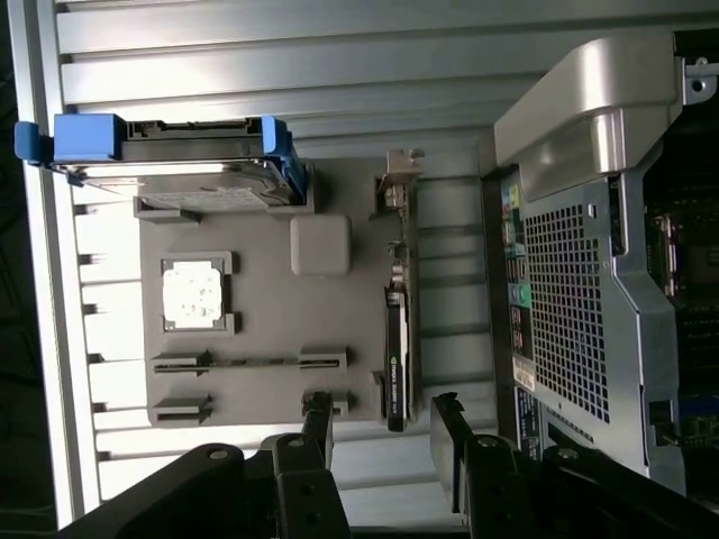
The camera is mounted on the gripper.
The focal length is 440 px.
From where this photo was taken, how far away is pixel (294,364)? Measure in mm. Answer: Looks like 326 millimetres.
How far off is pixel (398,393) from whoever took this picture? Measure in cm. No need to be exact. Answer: 28 centimetres from the camera.
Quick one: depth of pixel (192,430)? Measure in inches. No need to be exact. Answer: 14 inches.
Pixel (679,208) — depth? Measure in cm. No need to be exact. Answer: 34 centimetres.
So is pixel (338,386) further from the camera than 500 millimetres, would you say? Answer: Nope.
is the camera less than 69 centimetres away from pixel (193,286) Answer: Yep.
